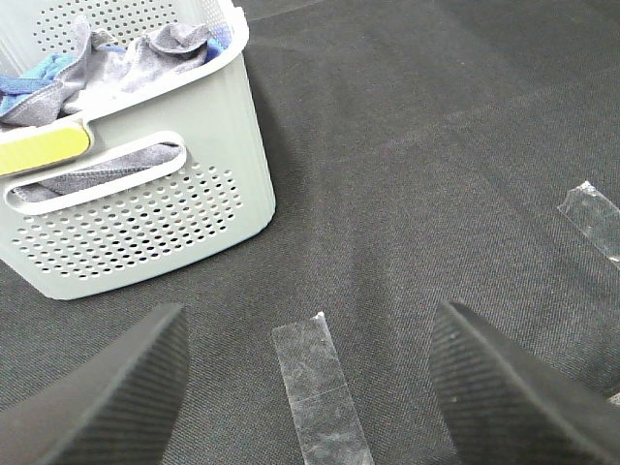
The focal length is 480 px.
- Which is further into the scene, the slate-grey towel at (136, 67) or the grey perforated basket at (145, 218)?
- It's the slate-grey towel.
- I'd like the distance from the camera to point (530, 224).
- Depth: 42.9 centimeters.
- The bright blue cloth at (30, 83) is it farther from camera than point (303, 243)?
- Yes
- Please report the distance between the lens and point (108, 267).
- The camera is 40.6 centimeters from point (108, 267).
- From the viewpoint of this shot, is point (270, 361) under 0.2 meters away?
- No
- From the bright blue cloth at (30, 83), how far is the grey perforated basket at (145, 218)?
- Roughly 25.9 centimeters.
